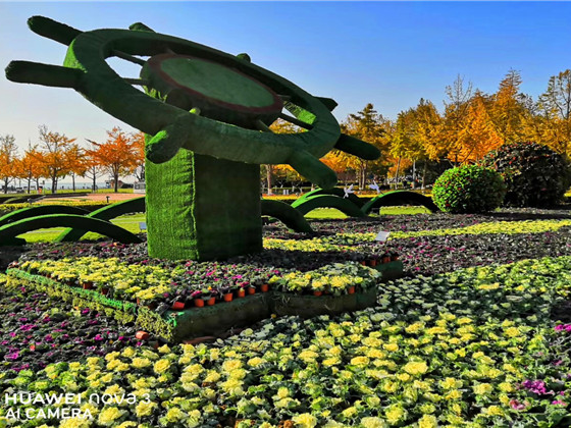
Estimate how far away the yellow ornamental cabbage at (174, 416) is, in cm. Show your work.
Endpoints: (165, 415), (187, 415)
Physical span ≈ 11.4 cm
Span in the image = 187 - 165 = 22 px
Focal length ≈ 420 px
Depth = focal length * physical span / span in the image = 420 * 11.4 / 22 = 217.6 cm
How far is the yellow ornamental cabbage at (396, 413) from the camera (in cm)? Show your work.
Endpoints: (385, 414), (407, 414)
Physical span ≈ 11.2 cm
Span in the image = 407 - 385 = 22 px
Depth = focal length * physical span / span in the image = 420 * 11.2 / 22 = 213.8 cm
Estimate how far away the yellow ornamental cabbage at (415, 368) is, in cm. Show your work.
Endpoints: (403, 368), (427, 369)
Physical span ≈ 15.3 cm
Span in the image = sqrt((427 - 403)^2 + (369 - 368)^2) = 24 px
Depth = focal length * physical span / span in the image = 420 * 15.3 / 24 = 267.8 cm
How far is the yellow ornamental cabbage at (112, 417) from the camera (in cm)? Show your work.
Endpoints: (98, 415), (123, 415)
Physical span ≈ 13.0 cm
Span in the image = 123 - 98 = 25 px
Depth = focal length * physical span / span in the image = 420 * 13.0 / 25 = 218.4 cm
